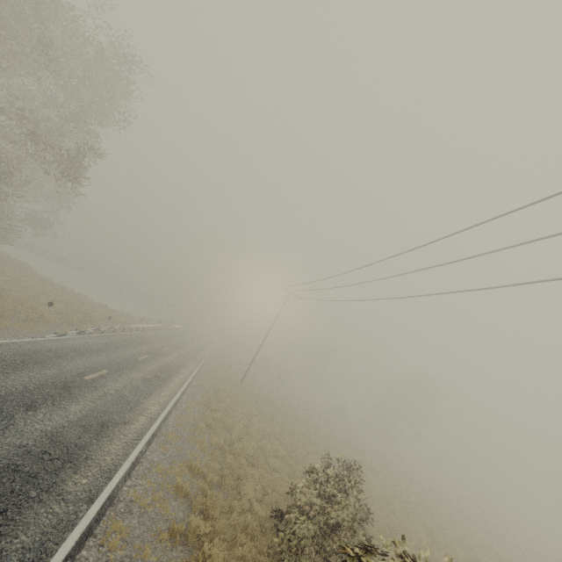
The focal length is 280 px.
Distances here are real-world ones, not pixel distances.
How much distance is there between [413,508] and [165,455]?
1865cm

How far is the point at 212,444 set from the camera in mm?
12930

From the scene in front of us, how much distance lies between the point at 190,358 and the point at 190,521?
2380cm

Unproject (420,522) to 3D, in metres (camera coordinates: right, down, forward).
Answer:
(8.27, 14.33, 16.70)

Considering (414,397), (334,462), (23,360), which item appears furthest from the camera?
(414,397)

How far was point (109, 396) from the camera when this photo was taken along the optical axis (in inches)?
461

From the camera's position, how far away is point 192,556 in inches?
242

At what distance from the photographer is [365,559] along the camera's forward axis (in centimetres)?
463

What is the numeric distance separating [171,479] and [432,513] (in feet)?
69.6

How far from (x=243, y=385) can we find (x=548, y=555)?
33.9 meters

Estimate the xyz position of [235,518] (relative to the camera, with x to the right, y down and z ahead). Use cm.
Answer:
(-141, 739, 874)

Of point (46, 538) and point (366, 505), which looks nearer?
point (46, 538)

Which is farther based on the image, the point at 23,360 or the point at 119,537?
the point at 23,360

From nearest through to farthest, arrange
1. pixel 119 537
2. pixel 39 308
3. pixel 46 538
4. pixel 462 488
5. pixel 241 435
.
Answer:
pixel 46 538 → pixel 119 537 → pixel 241 435 → pixel 39 308 → pixel 462 488

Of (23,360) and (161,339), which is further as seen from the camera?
(161,339)

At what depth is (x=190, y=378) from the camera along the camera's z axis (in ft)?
72.0

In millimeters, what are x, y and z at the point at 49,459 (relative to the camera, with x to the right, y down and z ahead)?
(-5687, 4392, 6906)
